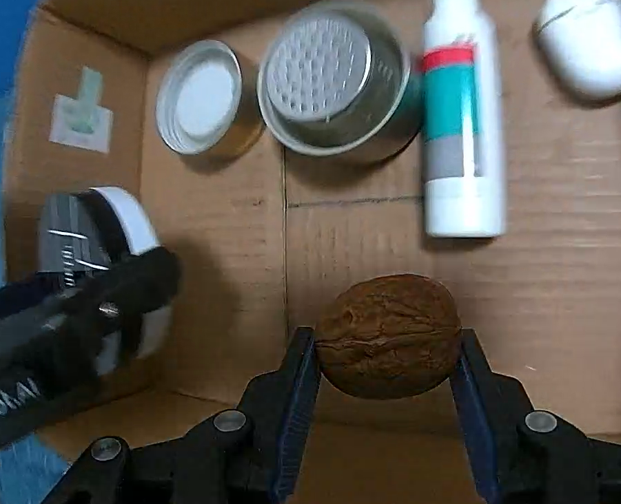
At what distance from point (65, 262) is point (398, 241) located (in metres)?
0.15

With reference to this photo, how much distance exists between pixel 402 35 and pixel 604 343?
0.586 feet

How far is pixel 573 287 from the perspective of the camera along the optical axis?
0.16 metres

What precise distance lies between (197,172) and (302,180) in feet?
0.25

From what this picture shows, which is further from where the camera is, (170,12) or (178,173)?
(178,173)

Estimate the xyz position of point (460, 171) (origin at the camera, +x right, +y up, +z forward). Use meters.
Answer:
(0.057, 0.031, 0.155)

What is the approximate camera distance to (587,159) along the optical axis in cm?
15.5

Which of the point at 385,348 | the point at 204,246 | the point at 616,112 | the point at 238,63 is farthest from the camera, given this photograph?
the point at 204,246

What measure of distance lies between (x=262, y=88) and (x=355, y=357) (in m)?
0.13

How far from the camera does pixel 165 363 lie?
0.28m

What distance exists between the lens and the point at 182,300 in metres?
0.27

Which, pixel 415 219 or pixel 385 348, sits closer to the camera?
pixel 385 348

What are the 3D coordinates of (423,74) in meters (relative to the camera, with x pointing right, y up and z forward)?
(0.047, 0.077, 0.168)

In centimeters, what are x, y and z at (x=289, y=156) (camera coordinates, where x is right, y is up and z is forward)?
(-1.2, 5.1, 22.6)

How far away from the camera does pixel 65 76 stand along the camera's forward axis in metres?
0.22

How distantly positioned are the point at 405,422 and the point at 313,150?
0.14 meters

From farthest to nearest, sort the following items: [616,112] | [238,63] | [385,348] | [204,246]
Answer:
[204,246]
[238,63]
[616,112]
[385,348]

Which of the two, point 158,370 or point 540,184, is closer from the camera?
point 540,184

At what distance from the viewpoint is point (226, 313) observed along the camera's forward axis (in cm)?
25.1

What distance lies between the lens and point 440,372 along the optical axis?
102 millimetres

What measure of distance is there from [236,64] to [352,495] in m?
0.21

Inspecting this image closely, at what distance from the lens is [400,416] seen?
0.663ft

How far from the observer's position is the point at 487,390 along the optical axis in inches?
3.24
